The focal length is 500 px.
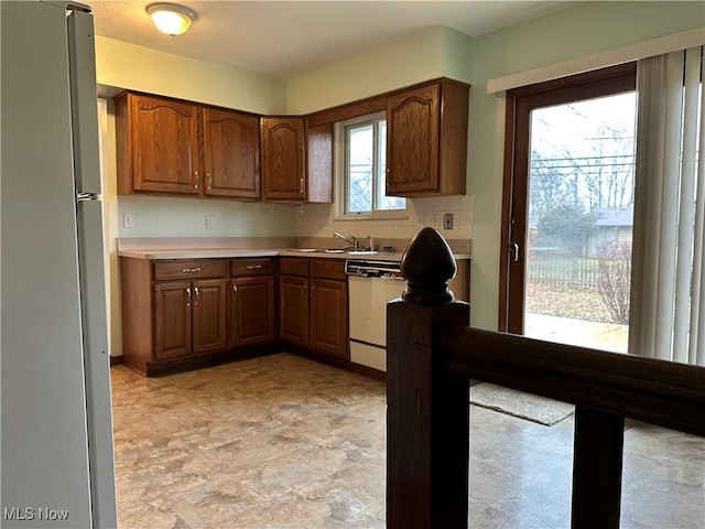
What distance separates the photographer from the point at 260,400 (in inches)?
124

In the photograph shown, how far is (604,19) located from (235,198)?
3.00m

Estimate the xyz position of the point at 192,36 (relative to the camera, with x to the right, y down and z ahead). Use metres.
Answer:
(-1.15, -1.63, 3.61)

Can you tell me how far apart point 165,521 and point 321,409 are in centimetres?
128

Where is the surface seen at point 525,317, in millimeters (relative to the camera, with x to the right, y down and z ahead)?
(1170, 360, 3396)

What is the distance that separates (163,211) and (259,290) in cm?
104

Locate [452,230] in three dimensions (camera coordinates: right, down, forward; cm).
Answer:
(73, -25, 370)

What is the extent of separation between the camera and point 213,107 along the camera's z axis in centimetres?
416

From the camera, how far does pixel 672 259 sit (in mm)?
2609

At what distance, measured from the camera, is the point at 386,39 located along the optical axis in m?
3.62

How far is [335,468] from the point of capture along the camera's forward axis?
2242 millimetres

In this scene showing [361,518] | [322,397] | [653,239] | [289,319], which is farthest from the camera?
[289,319]

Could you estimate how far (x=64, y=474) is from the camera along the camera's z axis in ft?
4.09

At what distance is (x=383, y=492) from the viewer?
80.4 inches

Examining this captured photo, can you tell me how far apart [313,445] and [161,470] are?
27.7 inches

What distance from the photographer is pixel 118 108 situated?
387 cm

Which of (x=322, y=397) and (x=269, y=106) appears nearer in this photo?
(x=322, y=397)

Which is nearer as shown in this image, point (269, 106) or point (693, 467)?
point (693, 467)

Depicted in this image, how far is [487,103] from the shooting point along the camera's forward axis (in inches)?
136

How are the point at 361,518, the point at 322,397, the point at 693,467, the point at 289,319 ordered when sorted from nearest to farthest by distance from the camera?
the point at 361,518
the point at 693,467
the point at 322,397
the point at 289,319

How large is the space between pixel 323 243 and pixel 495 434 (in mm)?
2593

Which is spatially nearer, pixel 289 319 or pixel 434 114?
pixel 434 114

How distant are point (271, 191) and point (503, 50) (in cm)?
222
